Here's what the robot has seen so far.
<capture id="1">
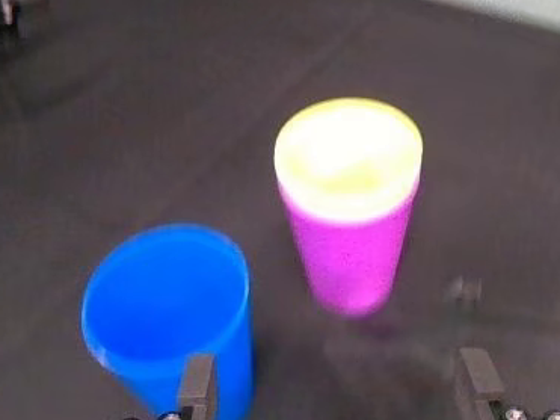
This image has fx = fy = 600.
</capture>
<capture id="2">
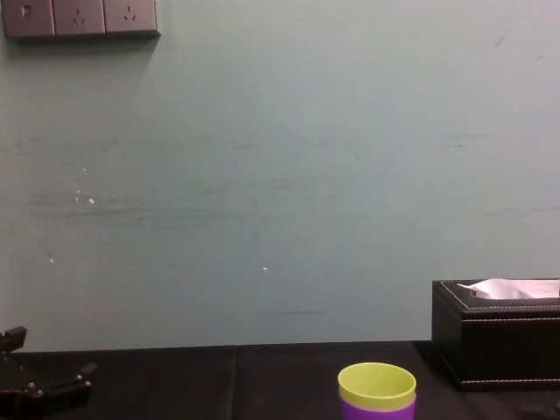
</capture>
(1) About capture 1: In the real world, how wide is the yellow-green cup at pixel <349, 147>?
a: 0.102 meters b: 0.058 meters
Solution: b
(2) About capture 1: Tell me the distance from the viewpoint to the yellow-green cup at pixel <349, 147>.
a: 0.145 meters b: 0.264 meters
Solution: b
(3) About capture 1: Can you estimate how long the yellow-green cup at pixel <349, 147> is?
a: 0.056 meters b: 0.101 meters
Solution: b
